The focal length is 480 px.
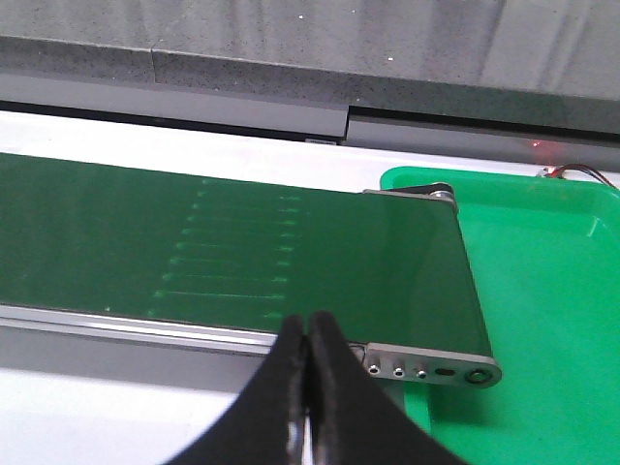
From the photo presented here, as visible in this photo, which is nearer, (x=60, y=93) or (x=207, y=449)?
(x=207, y=449)

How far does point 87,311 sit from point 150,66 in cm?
33.0

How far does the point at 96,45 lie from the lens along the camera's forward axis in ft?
1.701

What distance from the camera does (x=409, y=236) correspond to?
359 mm

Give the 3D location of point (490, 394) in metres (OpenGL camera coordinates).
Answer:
(0.129, -0.122, -0.338)

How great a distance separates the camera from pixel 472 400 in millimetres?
334

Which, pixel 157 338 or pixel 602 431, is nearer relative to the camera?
pixel 157 338

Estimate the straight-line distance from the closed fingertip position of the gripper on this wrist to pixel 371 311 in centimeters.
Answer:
19.1

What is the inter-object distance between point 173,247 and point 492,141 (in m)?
0.412

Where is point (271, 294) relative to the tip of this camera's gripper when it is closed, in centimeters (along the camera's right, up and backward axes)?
(-2.6, -1.5, -19.1)

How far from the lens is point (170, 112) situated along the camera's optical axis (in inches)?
22.58

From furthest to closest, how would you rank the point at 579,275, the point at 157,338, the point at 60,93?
the point at 60,93 → the point at 579,275 → the point at 157,338

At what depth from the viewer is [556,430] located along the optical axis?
32.2cm

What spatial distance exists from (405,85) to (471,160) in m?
0.134

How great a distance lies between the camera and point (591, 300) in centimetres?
41.5

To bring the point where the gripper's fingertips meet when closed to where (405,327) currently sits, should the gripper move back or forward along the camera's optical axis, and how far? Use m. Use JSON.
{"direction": "forward", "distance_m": 0.177}

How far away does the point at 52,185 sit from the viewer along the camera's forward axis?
0.371 m

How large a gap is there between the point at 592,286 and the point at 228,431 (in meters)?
0.449

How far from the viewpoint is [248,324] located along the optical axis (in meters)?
0.288

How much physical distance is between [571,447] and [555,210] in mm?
265

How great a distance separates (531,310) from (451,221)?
0.354 feet

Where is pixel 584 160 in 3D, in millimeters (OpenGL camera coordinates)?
(334, 73, -579)

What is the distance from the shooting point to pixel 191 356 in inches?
13.36

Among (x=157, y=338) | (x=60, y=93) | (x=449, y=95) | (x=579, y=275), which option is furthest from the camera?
(x=60, y=93)

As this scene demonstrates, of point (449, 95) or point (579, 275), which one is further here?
point (449, 95)

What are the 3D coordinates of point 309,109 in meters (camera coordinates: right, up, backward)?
(0.003, 0.130, -0.557)

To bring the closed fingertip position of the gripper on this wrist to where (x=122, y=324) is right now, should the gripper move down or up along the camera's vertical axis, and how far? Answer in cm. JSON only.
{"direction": "down", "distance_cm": 2.9}
